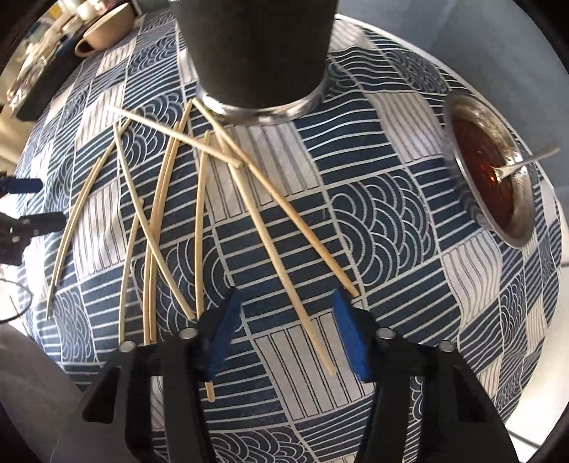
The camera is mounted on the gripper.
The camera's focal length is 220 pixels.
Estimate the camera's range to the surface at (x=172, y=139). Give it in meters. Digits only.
0.142
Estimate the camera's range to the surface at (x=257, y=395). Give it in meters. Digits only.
0.120
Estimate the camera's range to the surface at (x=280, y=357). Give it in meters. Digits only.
0.125
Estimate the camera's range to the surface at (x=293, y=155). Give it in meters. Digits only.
0.144
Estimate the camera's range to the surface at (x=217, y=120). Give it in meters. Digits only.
0.148
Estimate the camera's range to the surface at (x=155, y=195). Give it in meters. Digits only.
0.135
